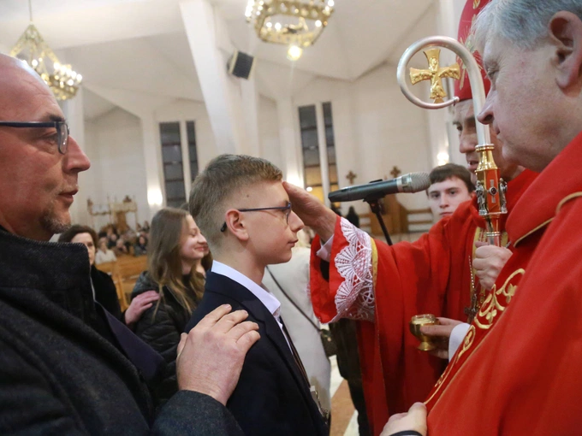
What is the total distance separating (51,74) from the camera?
26.3 feet

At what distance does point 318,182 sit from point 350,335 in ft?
45.4

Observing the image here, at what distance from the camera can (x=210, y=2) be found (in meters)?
8.45

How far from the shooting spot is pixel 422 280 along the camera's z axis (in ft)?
6.38

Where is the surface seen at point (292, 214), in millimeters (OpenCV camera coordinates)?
(5, -16, 1783)

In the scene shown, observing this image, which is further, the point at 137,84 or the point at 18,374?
the point at 137,84

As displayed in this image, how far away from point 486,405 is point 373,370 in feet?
3.92

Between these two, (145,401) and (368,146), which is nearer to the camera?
(145,401)

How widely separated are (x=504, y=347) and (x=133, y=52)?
12.9 m

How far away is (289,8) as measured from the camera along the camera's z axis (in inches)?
291

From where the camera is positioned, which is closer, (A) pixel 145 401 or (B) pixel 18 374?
(B) pixel 18 374

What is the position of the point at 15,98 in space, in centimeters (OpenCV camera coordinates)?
(-64, -28, 100)

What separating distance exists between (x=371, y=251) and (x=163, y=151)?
16.0 meters

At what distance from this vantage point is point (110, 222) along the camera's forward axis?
52.5 ft

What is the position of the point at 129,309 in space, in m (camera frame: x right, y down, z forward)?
(-0.99, 0.56, 2.66)

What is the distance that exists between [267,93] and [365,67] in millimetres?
3474

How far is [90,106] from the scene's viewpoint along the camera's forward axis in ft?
49.8

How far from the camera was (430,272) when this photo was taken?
1966mm

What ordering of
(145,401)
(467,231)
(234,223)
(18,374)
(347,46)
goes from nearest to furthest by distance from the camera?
(18,374) < (145,401) < (234,223) < (467,231) < (347,46)

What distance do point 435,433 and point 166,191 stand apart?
55.4ft

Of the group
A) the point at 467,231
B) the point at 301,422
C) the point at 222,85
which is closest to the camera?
the point at 301,422

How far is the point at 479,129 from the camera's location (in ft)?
4.46

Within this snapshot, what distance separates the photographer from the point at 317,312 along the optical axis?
1958 millimetres
